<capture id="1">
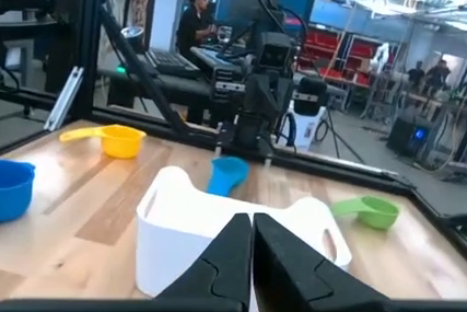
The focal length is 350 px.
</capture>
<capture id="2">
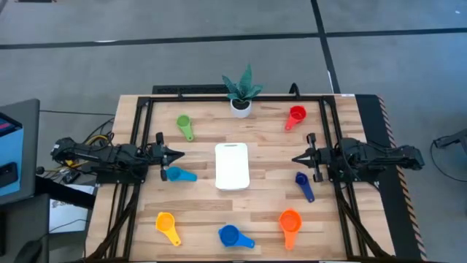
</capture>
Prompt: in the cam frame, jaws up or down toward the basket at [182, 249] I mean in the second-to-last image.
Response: down

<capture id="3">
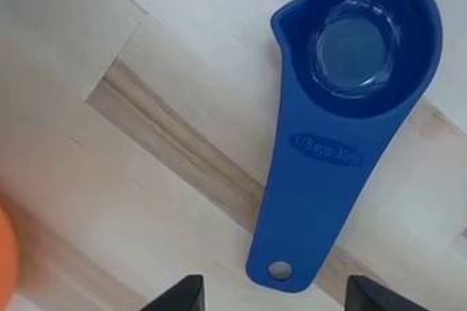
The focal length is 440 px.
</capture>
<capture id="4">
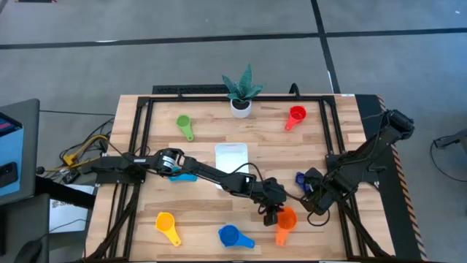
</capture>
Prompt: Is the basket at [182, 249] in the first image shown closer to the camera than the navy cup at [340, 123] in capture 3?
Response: No

